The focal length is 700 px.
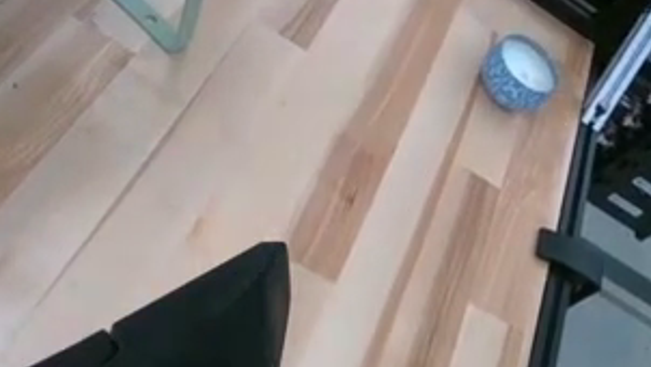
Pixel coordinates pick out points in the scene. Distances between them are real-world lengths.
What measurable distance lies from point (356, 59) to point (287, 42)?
0.065 metres

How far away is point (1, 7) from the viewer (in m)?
0.497

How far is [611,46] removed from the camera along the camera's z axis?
69.2cm

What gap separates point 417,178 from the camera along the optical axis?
1.905 feet

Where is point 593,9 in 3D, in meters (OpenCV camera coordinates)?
(0.290, -0.188, 0.716)

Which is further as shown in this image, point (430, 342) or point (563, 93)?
point (563, 93)

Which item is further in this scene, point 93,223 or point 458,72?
point 458,72

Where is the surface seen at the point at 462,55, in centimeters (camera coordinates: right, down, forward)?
(13.9, -13.0, 69.3)

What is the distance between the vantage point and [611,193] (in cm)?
78.8

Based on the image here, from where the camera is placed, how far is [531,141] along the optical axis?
0.666 metres

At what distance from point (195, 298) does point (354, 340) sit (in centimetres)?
40.9

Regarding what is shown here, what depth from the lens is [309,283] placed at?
49.2cm

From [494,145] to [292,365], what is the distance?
0.974 ft

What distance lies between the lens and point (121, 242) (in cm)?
45.3

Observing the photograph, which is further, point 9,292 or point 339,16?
point 339,16

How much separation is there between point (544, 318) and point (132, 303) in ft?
0.981

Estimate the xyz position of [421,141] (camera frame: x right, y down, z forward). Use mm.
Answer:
(85, -37, 603)

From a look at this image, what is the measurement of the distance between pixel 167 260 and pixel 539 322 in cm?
28.1

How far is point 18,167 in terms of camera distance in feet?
1.477

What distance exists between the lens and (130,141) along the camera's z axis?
0.493 meters

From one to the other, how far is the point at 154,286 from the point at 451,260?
8.98 inches
